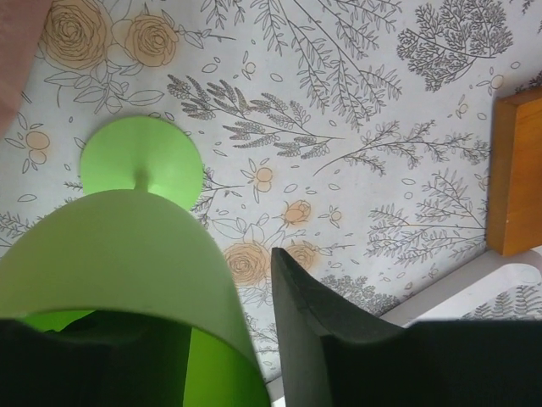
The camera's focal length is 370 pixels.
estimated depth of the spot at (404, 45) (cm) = 22.6
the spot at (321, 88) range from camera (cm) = 22.6
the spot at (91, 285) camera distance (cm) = 7.8
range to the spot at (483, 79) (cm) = 24.8
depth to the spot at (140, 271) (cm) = 8.6
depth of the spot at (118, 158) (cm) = 21.2
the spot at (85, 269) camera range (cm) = 8.3
